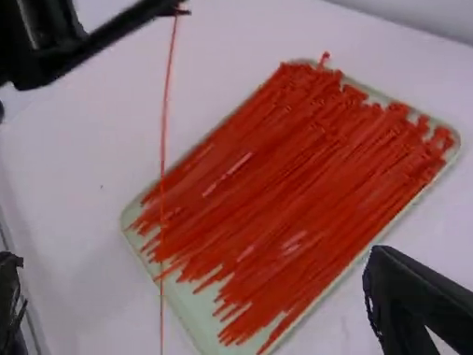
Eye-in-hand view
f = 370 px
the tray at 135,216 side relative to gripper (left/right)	Left
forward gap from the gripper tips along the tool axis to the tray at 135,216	34.6 cm
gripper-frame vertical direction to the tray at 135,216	Down
